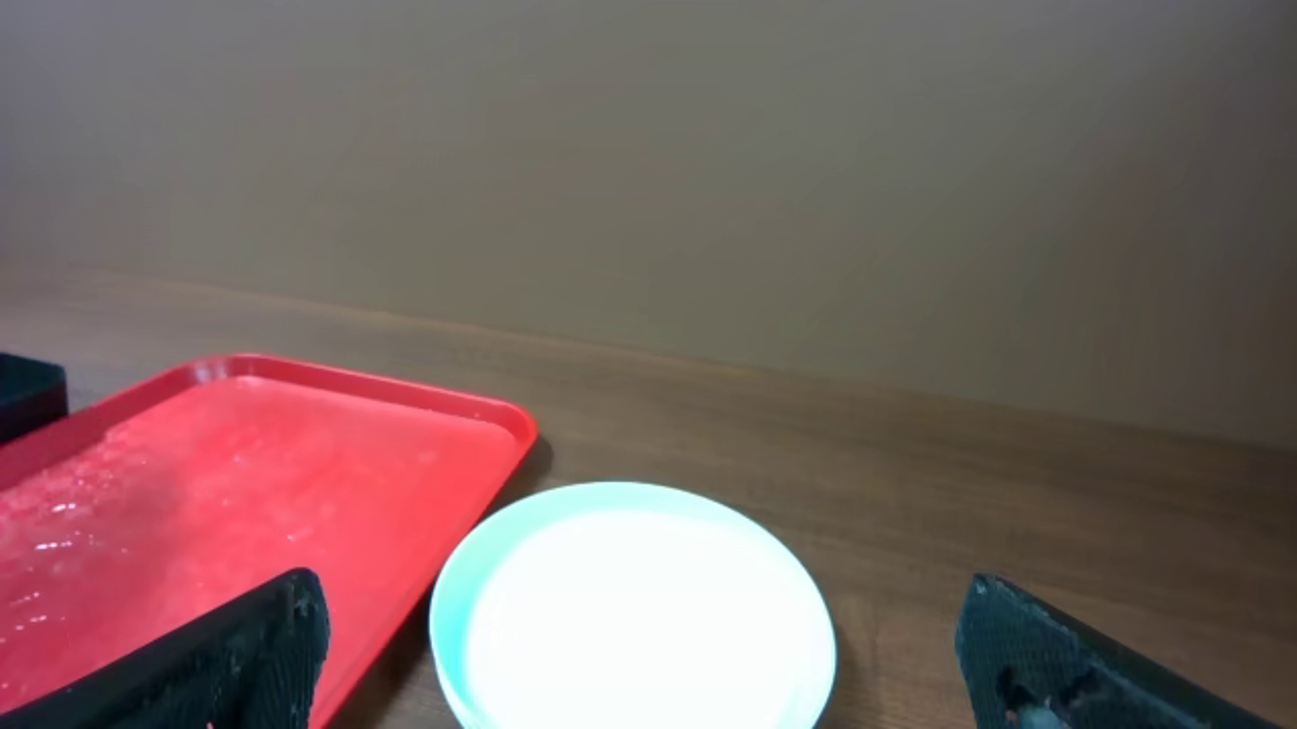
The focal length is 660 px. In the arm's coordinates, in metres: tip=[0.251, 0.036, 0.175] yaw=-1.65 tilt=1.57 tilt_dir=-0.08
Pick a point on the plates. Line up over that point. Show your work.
Plates: at (639, 606)
Where the gripper would land: below the image
Error right in the image ~ 0.013 m
Error up in the image ~ 0.179 m
Image right, in the arm's axes = (cos(yaw), sin(yaw)) = (cos(-1.65), sin(-1.65)) = (-0.079, -0.997)
Image up, in the arm's axes = (-sin(yaw), cos(yaw)) = (0.997, -0.079)
Move = error right * image right + error up * image up = 0.013 * (-0.079, -0.997) + 0.179 * (0.997, -0.079) = (0.177, -0.027) m
Target = tip + move = (0.251, 0.036) + (0.177, -0.027) = (0.428, 0.009) m
Length of the move = sqrt(0.177**2 + (-0.027)**2) = 0.179 m
Lined up to begin with (within 0.02 m)? 0.179 >= 0.02, so no
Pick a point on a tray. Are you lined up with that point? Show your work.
Tray: at (242, 487)
Where the gripper would land: below the image
Error right in the image ~ -0.232 m
Error up in the image ~ 0.258 m
Image right, in the arm's axes = (cos(yaw), sin(yaw)) = (cos(-1.65), sin(-1.65)) = (-0.079, -0.997)
Image up, in the arm's axes = (-sin(yaw), cos(yaw)) = (0.997, -0.079)
Move = error right * image right + error up * image up = -0.232 * (-0.079, -0.997) + 0.258 * (0.997, -0.079) = (0.276, 0.211) m
Target = tip + move = (0.251, 0.036) + (0.276, 0.211) = (0.527, 0.247) m
Length of the move = sqrt(0.276**2 + 0.211**2) = 0.347 m
Lined up (within 0.02 m)? 0.347 >= 0.02, so no
